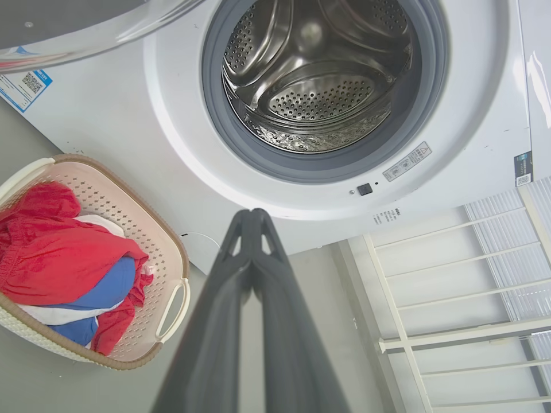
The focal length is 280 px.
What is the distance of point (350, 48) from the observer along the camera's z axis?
69.4cm

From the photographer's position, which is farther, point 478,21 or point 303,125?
point 303,125

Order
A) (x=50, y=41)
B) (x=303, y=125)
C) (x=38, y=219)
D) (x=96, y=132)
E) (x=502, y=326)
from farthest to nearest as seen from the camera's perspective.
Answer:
(x=502, y=326) > (x=303, y=125) > (x=96, y=132) > (x=38, y=219) > (x=50, y=41)

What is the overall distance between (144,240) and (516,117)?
0.635 meters

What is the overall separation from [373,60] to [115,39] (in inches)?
26.17

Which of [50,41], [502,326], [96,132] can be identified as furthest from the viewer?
[502,326]

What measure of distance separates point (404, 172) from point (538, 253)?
5.454 feet

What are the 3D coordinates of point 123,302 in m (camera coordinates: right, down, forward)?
(-0.270, 0.169, 0.489)

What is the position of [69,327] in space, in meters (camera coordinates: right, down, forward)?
(-0.306, 0.181, 0.403)

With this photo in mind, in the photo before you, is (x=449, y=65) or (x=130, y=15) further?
(x=449, y=65)

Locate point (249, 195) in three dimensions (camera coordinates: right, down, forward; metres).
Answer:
(-0.052, -0.022, 0.550)

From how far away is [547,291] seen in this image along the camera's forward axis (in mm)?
1536

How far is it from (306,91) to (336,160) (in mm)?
373

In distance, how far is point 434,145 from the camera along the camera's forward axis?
0.449m

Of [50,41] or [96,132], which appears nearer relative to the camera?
[50,41]

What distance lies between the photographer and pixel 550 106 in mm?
385

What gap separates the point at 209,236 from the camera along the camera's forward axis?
627 millimetres

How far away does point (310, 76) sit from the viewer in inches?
30.10

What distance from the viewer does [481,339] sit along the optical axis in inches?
66.61

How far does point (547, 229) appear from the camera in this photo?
5.049ft

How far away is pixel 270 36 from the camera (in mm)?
688

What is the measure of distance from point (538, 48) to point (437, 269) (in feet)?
5.700

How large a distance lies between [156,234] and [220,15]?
37.8 cm
